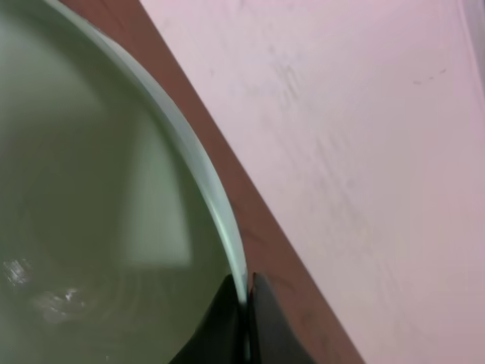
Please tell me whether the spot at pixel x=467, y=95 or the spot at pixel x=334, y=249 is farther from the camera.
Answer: spot at pixel x=334, y=249
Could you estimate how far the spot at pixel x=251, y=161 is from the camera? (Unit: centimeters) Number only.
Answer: 56.7
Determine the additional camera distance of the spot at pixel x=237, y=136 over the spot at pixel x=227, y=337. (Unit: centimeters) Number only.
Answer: 48.3
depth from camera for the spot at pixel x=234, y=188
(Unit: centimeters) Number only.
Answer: 54.5
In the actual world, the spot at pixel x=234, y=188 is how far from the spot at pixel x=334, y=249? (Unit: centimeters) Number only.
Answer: 23.4
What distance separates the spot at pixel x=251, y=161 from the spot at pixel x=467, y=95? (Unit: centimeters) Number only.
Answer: 31.6
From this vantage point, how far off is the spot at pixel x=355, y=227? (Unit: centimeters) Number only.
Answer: 57.5
